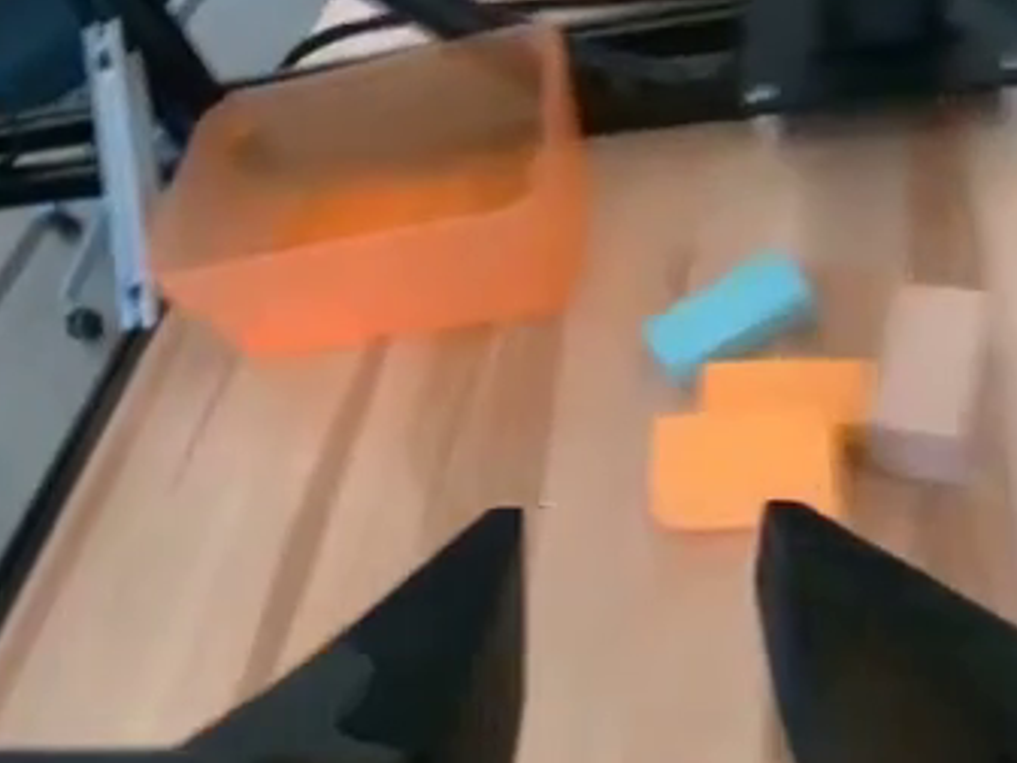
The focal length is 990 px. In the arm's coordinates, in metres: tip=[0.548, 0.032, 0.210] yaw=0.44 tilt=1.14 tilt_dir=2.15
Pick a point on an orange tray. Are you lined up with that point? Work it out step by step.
Orange tray: pixel (376, 189)
Where the gripper would land, going straight down: below the image
Offset right in the image ~ -0.161 m
Offset up in the image ~ 0.376 m
Image right, in the arm's axes = (cos(yaw), sin(yaw)) = (cos(0.44), sin(0.44)) = (0.905, 0.426)
Image up, in the arm's axes = (-sin(yaw), cos(yaw)) = (-0.426, 0.905)
Move = offset right * image right + offset up * image up = -0.161 * (0.905, 0.426) + 0.376 * (-0.426, 0.905) = (-0.306, 0.272) m
New position = tip + move = (0.548, 0.032) + (-0.306, 0.272) = (0.242, 0.304) m
Length of the move = sqrt((-0.306)**2 + 0.272**2) = 0.409 m
Lined up (within 0.02 m)? 0.409 >= 0.02, so no
